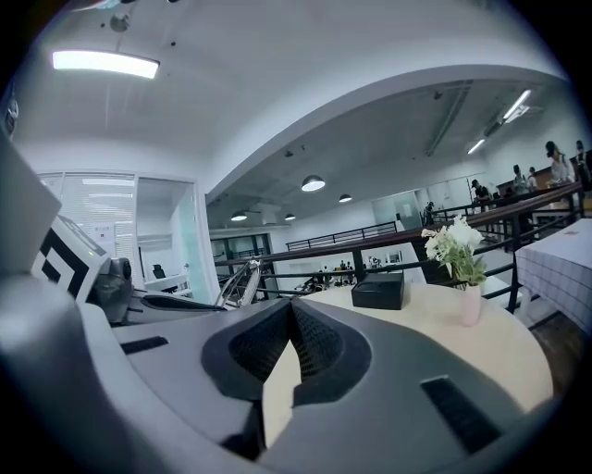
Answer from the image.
Tell me the distance from the viewpoint to the dark railing near x=370, y=242. I need it in m.

0.87

Which is nearer to the camera, would you say: the black box near x=377, y=291 or pixel x=191, y=229?

black box near x=377, y=291

Tell me whether pixel x=397, y=201 is closer to the camera than pixel x=304, y=180.

No

What's the length of the vector from the dark railing near x=370, y=242 to the black box near x=377, y=291? I need it in m.

0.47

Work out how far pixel x=382, y=166 is from the camera's viewpoint. I need it in m.

4.33

Can you see whether pixel x=169, y=286 or pixel x=413, y=171 is farther from the camera?

pixel x=413, y=171

For this image, determine the depth of pixel x=215, y=138. I need it in m.

1.93

Pixel x=397, y=201 is how far from pixel x=169, y=286? I need it in m.

7.64

